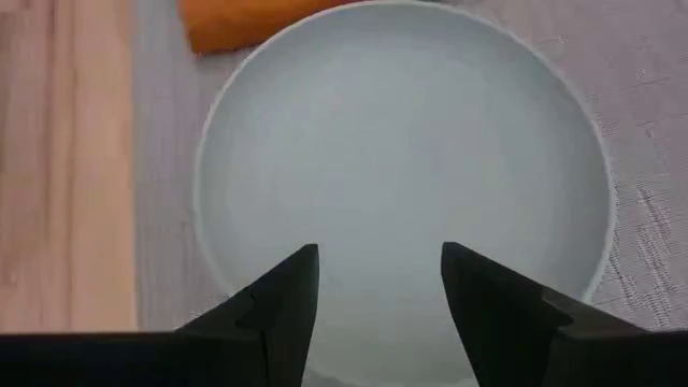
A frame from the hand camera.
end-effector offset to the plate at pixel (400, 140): right: 1.9 centimetres, up: 1.6 centimetres, forward: 9.6 centimetres
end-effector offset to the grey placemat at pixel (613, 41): right: 16.0 centimetres, up: 7.0 centimetres, forward: 14.5 centimetres
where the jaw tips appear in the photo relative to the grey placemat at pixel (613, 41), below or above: below
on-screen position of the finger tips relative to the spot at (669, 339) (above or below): above
